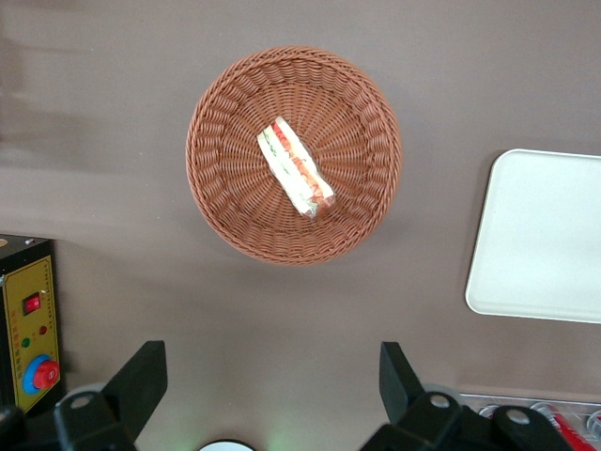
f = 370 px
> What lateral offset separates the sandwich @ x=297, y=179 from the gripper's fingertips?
7 mm right.
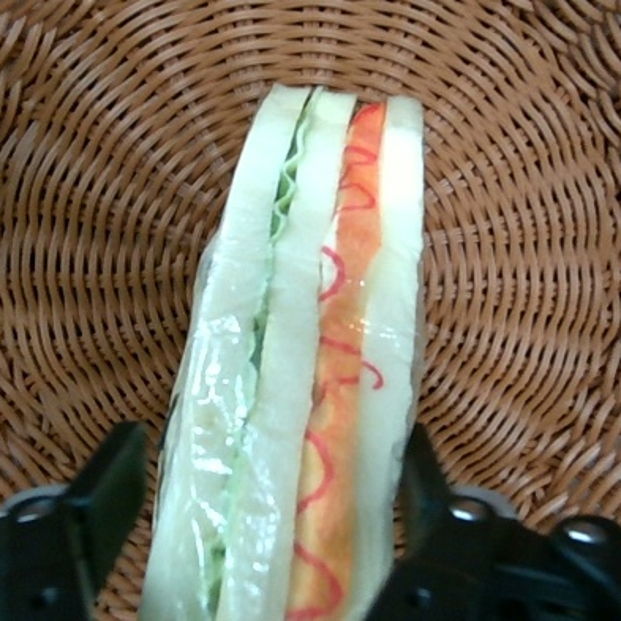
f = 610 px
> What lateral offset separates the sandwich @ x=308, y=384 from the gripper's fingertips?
9 mm right.
